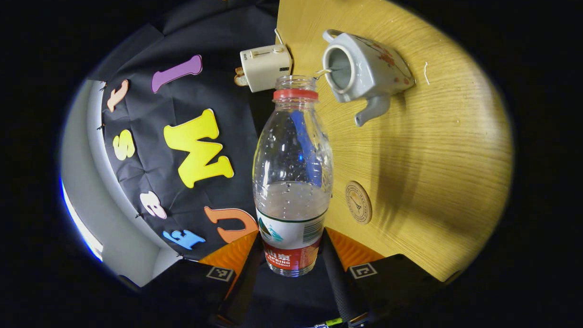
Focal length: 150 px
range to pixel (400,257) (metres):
0.06
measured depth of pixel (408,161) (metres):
0.14
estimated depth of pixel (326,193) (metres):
0.10
